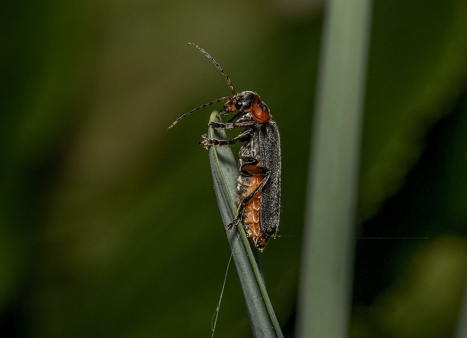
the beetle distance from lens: 4.7 centimetres.
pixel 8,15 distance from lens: 4.2 centimetres.
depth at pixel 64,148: 5.2 centimetres.
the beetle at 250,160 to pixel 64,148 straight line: 1.7 centimetres.
